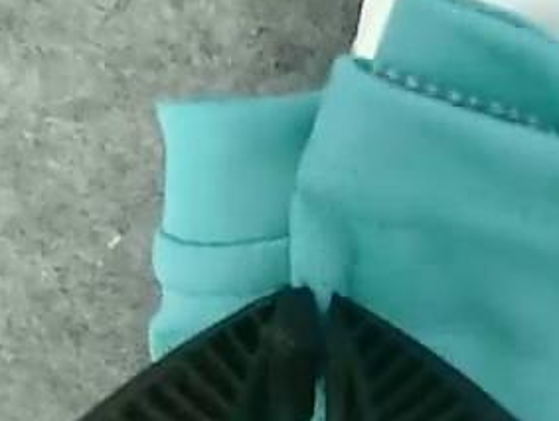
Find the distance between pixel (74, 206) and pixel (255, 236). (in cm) around 5.1 cm
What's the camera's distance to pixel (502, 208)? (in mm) around 130 mm
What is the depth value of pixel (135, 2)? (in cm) around 16.4 cm
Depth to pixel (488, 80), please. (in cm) around 12.7 cm
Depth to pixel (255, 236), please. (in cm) around 14.0 cm
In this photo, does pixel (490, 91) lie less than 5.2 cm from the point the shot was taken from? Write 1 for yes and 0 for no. 0
